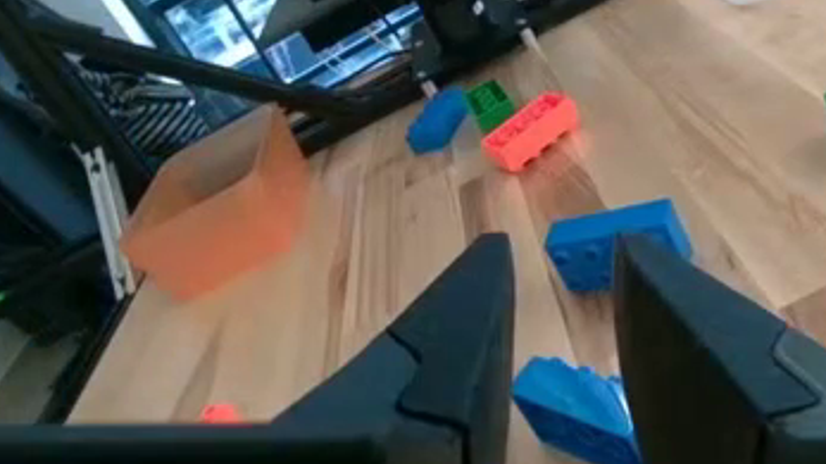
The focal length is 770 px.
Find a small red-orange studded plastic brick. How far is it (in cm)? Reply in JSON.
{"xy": [546, 117], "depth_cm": 53.1}
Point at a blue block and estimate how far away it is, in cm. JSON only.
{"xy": [572, 405], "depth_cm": 28.6}
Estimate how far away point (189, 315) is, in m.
0.583
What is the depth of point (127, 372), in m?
0.550
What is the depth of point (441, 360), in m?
0.068
